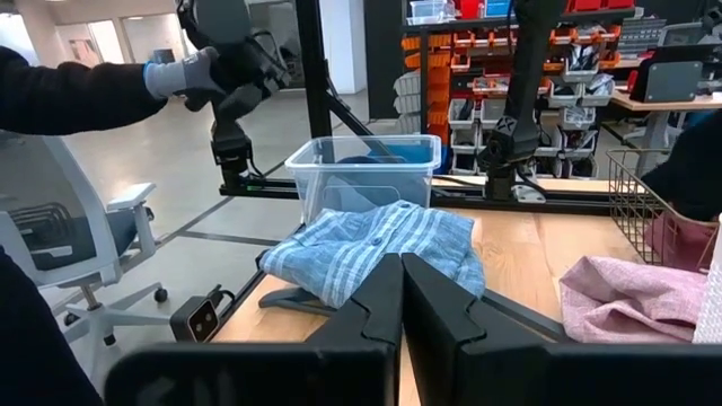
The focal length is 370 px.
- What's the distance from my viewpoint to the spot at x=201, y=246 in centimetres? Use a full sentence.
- Seen from the camera, the spot at x=201, y=246 lies at a depth of 234.5 cm.
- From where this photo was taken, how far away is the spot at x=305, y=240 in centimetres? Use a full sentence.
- The spot at x=305, y=240 has a depth from the camera of 51.0 cm.
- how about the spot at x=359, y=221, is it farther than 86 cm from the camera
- no
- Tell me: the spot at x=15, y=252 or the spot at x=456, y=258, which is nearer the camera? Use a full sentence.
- The spot at x=15, y=252 and the spot at x=456, y=258 differ in depth, and the closer of them is the spot at x=456, y=258.
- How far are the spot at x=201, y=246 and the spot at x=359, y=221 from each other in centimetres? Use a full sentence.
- From the spot at x=201, y=246 to the spot at x=359, y=221 it is 208.5 cm.
